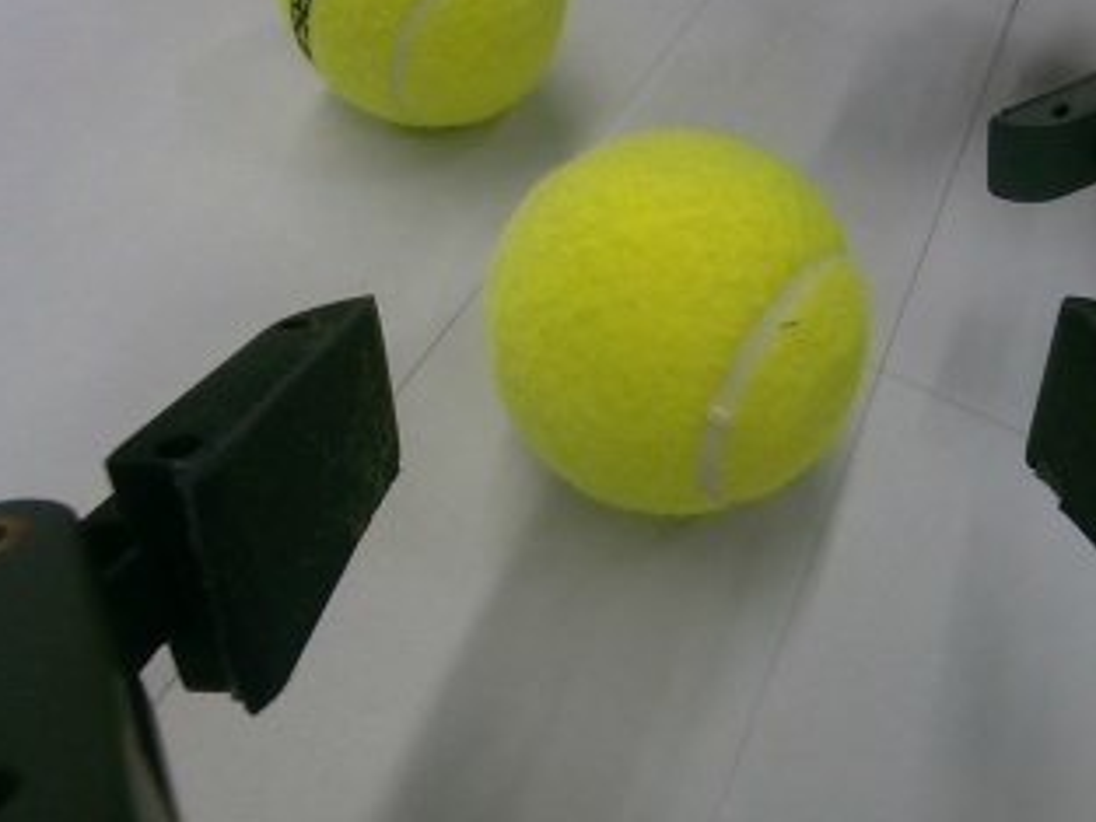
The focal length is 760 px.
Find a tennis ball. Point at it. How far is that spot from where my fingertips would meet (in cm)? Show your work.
Where the fingertips would meet: at (698, 369), depth ≈ 10.8 cm
Tennis ball: at (677, 295), depth ≈ 10.6 cm
Ahead = object depth − fingertip depth = 10.6 − 10.8 = -0.2 cm
Right of the fingertips ≈ -0.3 cm
Down from the fingertips ≈ -1.0 cm
Distance = √(ahead² + right² + down²) = √((-0.2)² + (-0.3)² + (-1.0)²) = 1.1 cm
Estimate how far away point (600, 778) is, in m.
0.128
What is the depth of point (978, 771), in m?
0.137
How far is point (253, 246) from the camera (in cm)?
17.2
